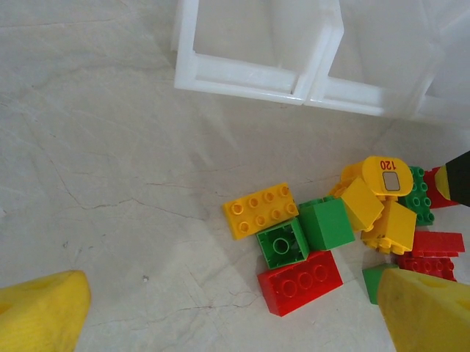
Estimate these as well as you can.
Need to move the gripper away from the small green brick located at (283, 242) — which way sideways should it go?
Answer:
Left
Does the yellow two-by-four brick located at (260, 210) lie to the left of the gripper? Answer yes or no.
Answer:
No
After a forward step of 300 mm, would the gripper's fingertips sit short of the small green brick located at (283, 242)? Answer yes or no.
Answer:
No
